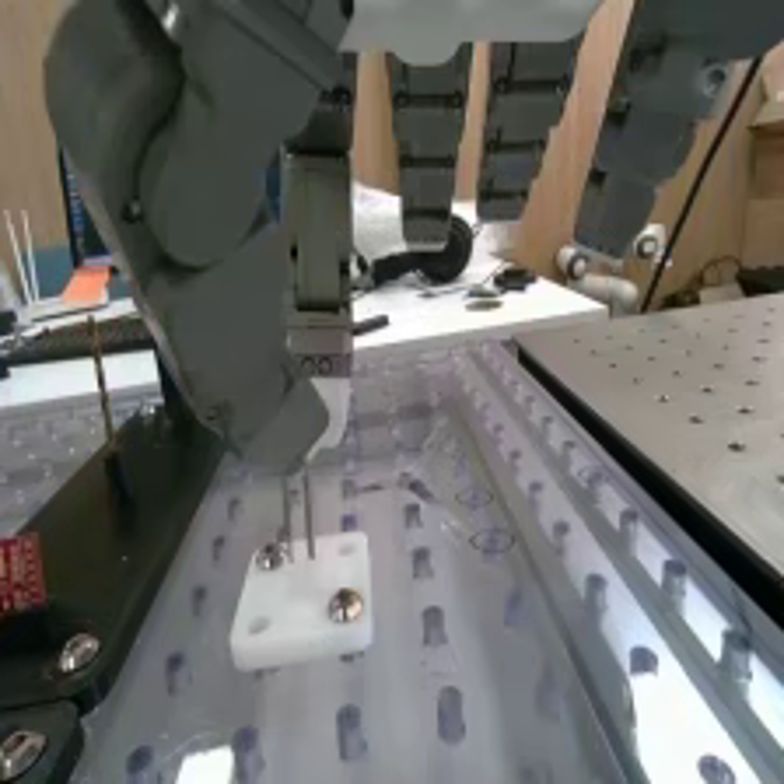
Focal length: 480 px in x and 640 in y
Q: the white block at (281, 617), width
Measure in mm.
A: 26mm.
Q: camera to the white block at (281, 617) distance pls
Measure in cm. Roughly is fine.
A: 14cm.
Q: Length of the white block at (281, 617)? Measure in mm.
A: 40mm.
